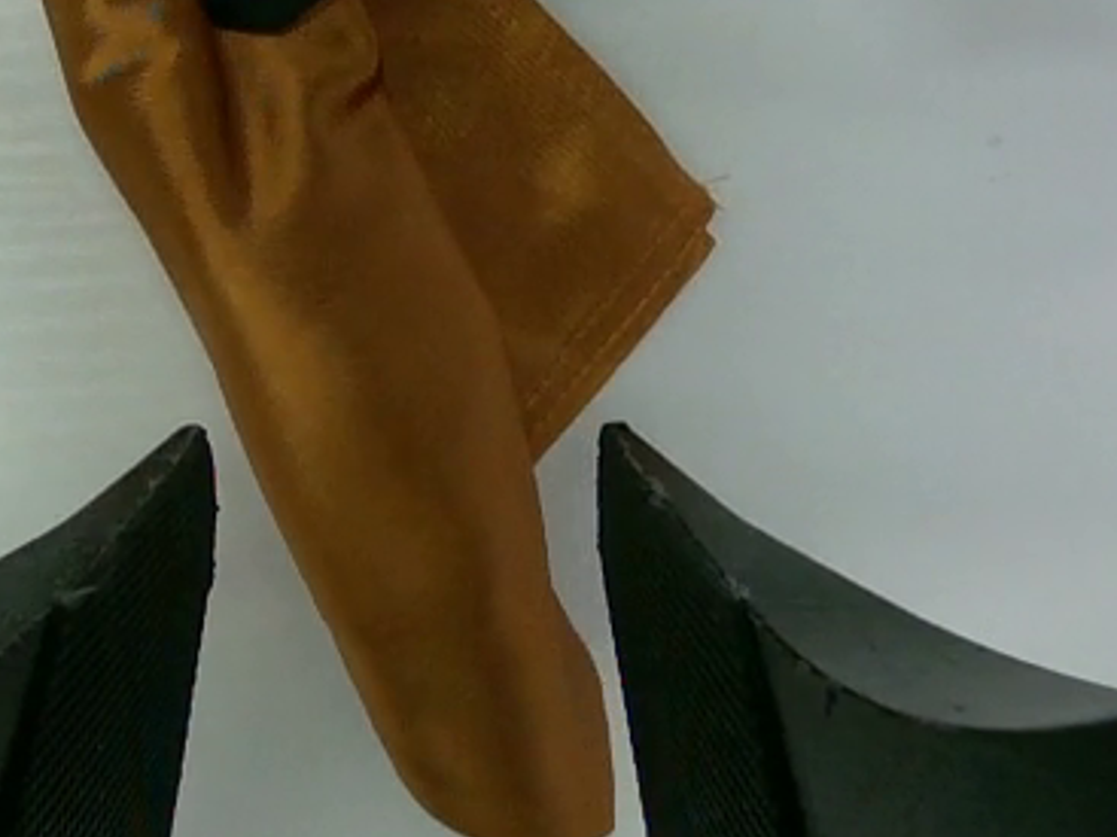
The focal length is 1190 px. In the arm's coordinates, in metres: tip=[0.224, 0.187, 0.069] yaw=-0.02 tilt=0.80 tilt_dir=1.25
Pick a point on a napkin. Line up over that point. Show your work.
Napkin: at (360, 327)
Spot straight below the gripper: (323, 403)
Gap right in the image ≈ 0.006 m
Gap up in the image ≈ 0.011 m
Image right, in the arm's axes = (cos(yaw), sin(yaw)) = (cos(-0.02), sin(-0.02)) = (1.000, -0.020)
Image up, in the arm's axes = (-sin(yaw), cos(yaw)) = (0.020, 1.000)
Move = gap right × image right + gap up × image up = 0.006 × (1.000, -0.020) + 0.011 × (0.020, 1.000) = (0.006, 0.011) m
Goal = tip + move = (0.224, 0.187) + (0.006, 0.011) = (0.230, 0.198) m
Length of the move = √(0.006² + 0.011²) = 0.013 m
Already lined up (within 0.02 m)? 0.013 < 0.02, so yes
